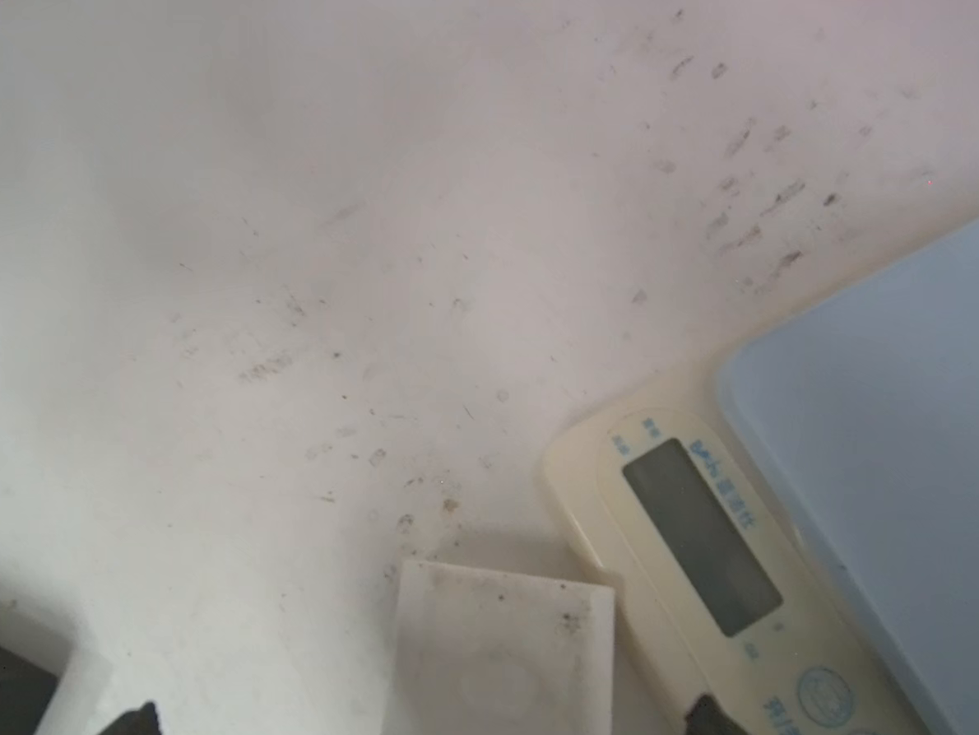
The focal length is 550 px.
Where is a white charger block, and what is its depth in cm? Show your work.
Position in the image: (500, 696)
Edge pixels: (388, 698), (610, 725)
Apparent span = sqrt((610 - 388)^2 + (725 - 698)^2) = 224 px
Actual span: about 5.3 cm
Depth = focal length * actual span / apparent span = 550 * 5.3 / 224 = 13.0 cm
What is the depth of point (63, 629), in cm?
17.0
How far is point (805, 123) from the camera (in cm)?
20.4
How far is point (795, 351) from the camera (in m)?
0.15
